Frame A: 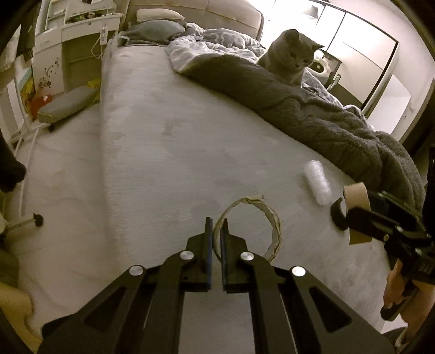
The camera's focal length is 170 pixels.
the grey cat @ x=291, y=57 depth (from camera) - 28.8 centimeters
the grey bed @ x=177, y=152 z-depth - 19.9 centimeters
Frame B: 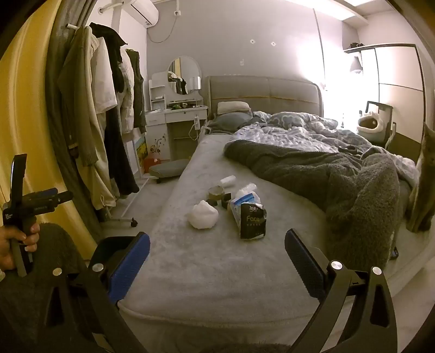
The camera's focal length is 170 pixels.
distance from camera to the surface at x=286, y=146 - 89.7 centimeters
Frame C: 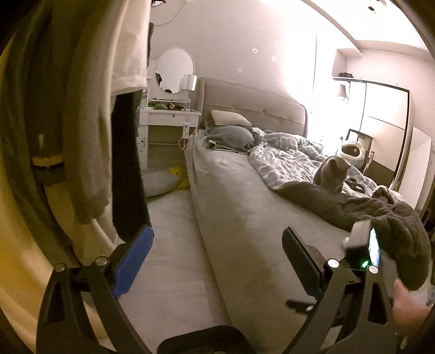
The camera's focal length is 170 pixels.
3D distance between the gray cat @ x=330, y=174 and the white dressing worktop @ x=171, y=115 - 135.6 centimeters
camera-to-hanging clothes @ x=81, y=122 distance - 17.6 centimeters
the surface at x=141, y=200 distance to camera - 47.5 centimeters
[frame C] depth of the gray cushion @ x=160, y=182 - 132.6 centimeters
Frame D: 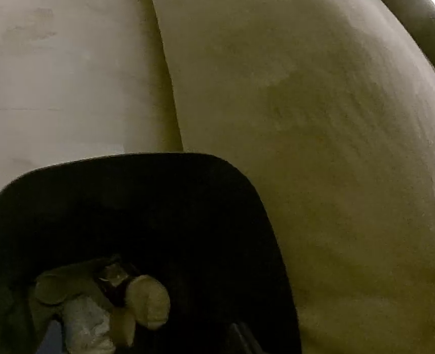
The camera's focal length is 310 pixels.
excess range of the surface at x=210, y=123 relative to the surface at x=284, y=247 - 14.5 centimeters
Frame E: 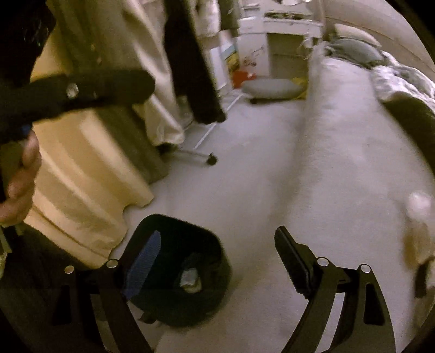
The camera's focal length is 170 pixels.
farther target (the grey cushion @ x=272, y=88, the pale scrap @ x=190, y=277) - the grey cushion
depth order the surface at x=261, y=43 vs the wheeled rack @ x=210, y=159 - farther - the surface at x=261, y=43
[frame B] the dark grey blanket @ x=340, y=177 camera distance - 29.4 centimeters
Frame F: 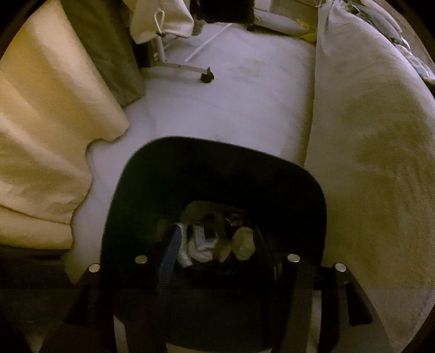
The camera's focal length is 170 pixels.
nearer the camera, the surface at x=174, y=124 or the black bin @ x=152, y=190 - the black bin @ x=152, y=190
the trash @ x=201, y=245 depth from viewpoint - 34.5 centimeters
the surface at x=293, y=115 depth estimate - 50.2 centimeters
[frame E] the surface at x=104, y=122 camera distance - 47.5 centimeters
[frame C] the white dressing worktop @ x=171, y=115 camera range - 142.7 centimeters
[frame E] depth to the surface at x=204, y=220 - 64.7 centimeters
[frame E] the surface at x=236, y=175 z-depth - 74.7 centimeters
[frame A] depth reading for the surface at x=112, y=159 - 18.7 centimeters
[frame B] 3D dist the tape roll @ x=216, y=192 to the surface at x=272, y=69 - 208.6 centimeters
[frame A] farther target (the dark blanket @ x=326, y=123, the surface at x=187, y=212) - the dark blanket @ x=326, y=123
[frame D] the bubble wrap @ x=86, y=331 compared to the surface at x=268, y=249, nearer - the surface at x=268, y=249
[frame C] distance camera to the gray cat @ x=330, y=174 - 56.6 centimeters
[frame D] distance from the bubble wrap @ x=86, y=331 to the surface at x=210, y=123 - 32.8 centimeters
